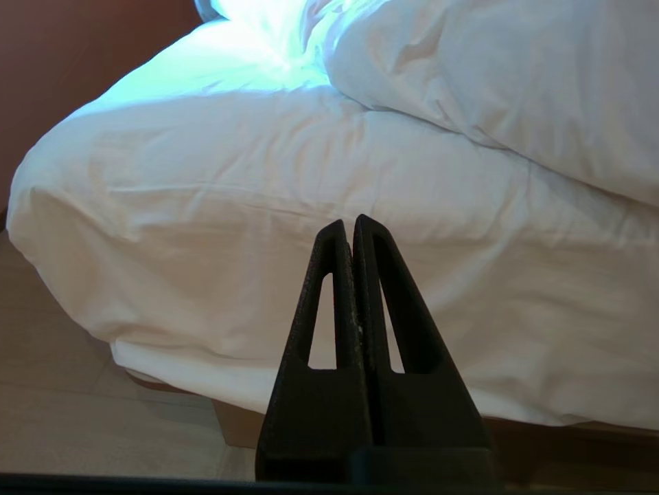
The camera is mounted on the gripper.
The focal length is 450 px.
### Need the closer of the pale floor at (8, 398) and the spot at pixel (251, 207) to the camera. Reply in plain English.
The spot at pixel (251, 207), by the look of it.

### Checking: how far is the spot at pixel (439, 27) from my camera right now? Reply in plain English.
About 46.2 cm.

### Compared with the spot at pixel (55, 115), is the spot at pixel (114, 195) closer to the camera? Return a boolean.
true

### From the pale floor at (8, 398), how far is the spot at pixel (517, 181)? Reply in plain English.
Somewhere around 101.0 cm.

